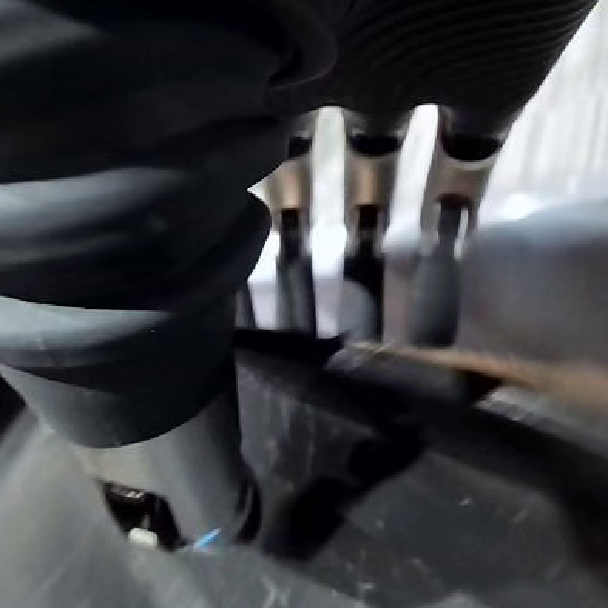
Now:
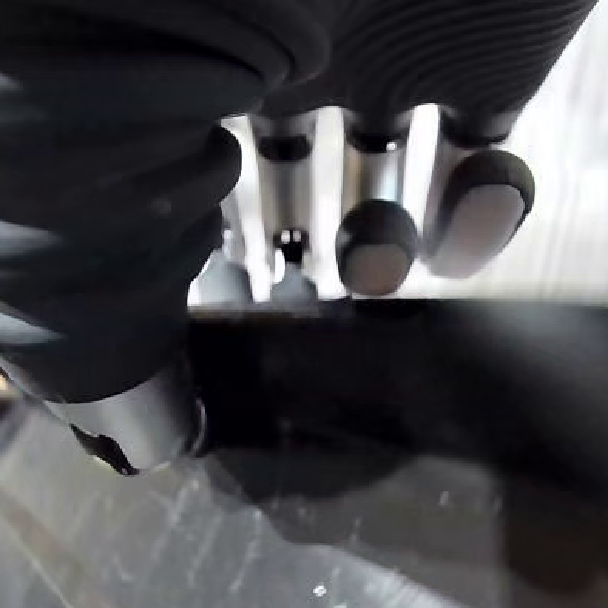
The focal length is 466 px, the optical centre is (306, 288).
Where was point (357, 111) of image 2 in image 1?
on the gripper
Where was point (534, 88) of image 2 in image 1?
on the gripper
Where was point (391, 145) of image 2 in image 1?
on the gripper
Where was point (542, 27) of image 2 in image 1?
on the gripper
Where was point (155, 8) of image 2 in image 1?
on the gripper
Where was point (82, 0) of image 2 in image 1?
on the gripper
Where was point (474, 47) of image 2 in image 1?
on the gripper
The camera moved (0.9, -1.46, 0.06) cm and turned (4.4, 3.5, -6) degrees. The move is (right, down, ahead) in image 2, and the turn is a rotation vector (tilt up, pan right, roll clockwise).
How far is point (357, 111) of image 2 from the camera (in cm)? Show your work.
Match in image 1: it moves with the camera, so can't triangulate
Depth ≈ 9.9 cm
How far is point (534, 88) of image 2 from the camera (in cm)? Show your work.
Match in image 1: it moves with the camera, so can't triangulate
Depth ≈ 8.8 cm
